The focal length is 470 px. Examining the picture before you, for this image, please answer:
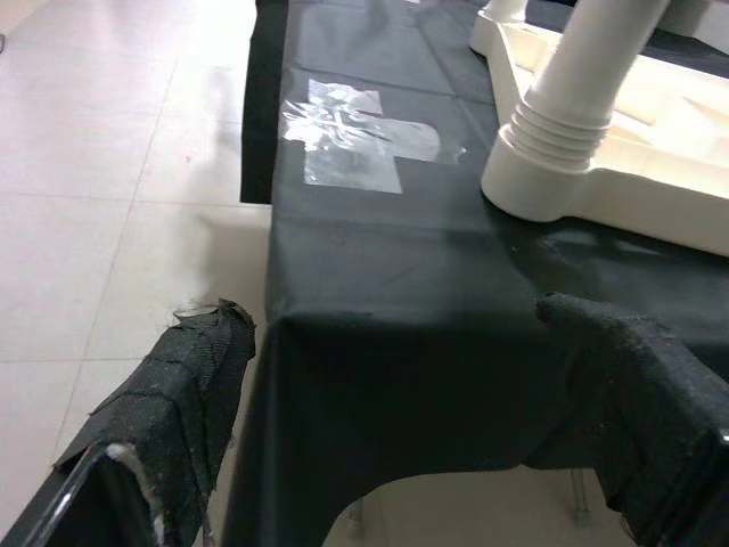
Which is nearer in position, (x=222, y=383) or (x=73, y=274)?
(x=222, y=383)

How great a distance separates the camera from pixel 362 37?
42.5 centimetres

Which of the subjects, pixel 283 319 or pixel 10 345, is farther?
pixel 10 345

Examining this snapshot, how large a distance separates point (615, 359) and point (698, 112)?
0.420m

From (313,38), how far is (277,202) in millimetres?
239

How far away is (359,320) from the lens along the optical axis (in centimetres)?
18.9

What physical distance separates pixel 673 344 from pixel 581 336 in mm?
17

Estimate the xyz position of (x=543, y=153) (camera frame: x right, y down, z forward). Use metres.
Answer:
(0.088, -0.061, 0.237)

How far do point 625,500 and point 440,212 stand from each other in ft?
0.641

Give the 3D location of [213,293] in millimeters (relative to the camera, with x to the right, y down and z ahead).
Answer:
(-344, 46, 1012)

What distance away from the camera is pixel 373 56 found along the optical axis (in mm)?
399

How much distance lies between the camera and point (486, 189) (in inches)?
10.68

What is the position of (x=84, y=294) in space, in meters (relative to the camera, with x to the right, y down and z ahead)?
(-0.580, 0.045, 0.933)

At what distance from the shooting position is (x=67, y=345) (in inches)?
33.33

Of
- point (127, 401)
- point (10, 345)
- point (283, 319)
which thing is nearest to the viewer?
point (127, 401)

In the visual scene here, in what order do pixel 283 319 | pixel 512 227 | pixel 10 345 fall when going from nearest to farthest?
pixel 283 319
pixel 512 227
pixel 10 345

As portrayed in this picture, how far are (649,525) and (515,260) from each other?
7.05 inches

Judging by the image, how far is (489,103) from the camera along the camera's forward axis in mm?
385

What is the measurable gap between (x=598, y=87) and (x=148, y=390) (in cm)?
22.5

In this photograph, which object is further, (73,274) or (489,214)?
(73,274)

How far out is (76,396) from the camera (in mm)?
788

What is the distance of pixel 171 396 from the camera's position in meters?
0.066

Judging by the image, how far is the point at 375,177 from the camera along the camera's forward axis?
269mm
